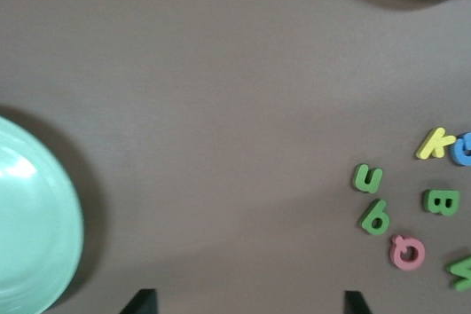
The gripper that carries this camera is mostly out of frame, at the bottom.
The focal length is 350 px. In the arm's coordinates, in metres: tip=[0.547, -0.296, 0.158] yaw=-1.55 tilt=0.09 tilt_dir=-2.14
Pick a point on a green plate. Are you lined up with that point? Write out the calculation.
Green plate: pixel (33, 211)
Going straight down, the gripper lands at: (248, 223)
Gap right in the image ≈ -0.192 m
Gap up in the image ≈ 0.020 m
Image right, in the arm's axes = (cos(yaw), sin(yaw)) = (cos(-1.55), sin(-1.55)) = (0.021, -1.000)
Image up, in the arm's axes = (-sin(yaw), cos(yaw)) = (1.000, 0.021)
Move = gap right * image right + gap up * image up = -0.192 * (0.021, -1.000) + 0.020 * (1.000, 0.021) = (0.016, 0.192) m
New position = tip + move = (0.547, -0.296) + (0.016, 0.192) = (0.563, -0.104) m
Length of the move = sqrt(0.016^2 + 0.192^2) = 0.193 m
Lined up (within 0.02 m)? 0.193 >= 0.02, so no
